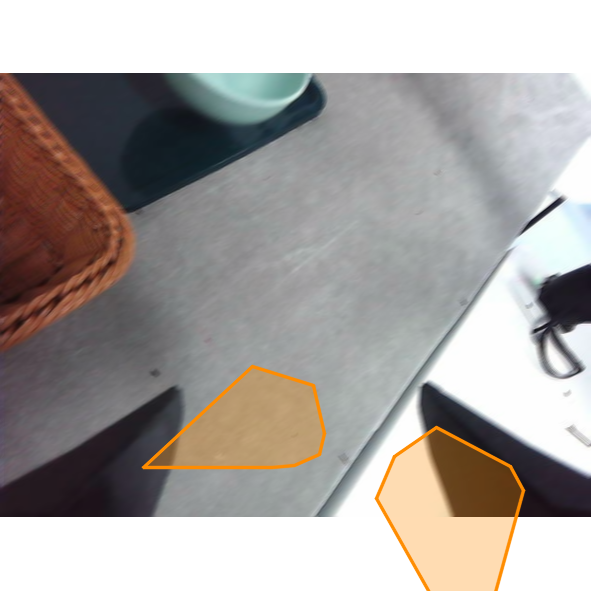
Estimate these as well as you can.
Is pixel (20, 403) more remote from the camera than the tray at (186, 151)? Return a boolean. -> false
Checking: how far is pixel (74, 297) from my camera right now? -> ~0.224 metres
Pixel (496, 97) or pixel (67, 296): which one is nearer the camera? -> pixel (67, 296)
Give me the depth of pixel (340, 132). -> ~0.449 metres
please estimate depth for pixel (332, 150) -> ~0.436 metres
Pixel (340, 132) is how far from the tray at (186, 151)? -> ~0.177 metres
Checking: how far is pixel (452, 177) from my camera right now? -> ~0.513 metres
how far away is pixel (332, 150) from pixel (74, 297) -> ~0.302 metres
